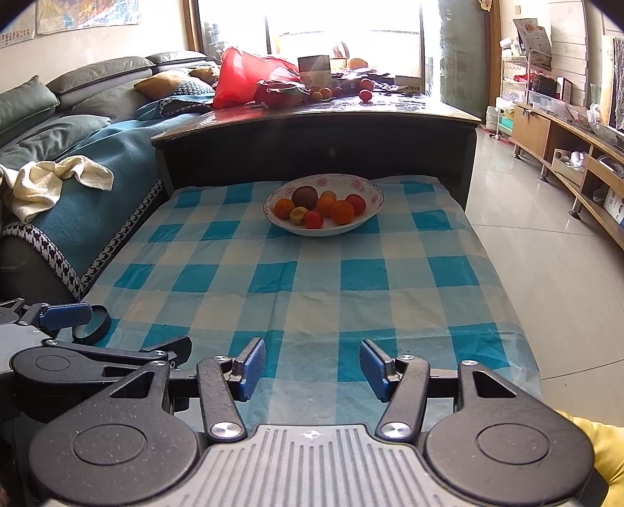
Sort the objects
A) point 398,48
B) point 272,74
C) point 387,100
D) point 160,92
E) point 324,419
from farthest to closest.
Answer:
1. point 398,48
2. point 160,92
3. point 272,74
4. point 387,100
5. point 324,419

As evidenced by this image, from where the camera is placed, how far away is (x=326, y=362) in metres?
0.257

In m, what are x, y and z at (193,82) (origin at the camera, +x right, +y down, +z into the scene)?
(-0.619, -1.016, 1.183)

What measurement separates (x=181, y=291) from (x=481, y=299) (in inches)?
14.36

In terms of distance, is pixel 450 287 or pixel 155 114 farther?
pixel 155 114

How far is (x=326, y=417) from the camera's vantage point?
0.217 m

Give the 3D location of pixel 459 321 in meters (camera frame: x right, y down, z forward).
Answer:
(0.151, 0.046, 0.266)

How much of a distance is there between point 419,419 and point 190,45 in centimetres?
314.6

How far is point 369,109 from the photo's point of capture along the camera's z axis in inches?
16.84

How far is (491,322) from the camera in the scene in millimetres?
256

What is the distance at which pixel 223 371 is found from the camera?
3.66 inches

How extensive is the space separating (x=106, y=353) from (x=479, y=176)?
157.6cm

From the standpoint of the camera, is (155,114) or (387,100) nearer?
(387,100)

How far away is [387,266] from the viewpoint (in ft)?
1.131

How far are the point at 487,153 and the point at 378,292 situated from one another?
6.064 feet

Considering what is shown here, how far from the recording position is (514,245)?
790mm

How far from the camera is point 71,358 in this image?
0.313ft

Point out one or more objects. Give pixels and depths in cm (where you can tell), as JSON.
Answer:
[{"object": "dark raised table", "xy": [312, 117], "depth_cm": 44.2}, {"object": "white flowered bowl", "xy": [361, 220], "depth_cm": 37.0}, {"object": "small round black ring", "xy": [94, 322]}, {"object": "red bag", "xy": [242, 78], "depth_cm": 67.7}, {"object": "blue checked cloth", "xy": [312, 281], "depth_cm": 34.1}]
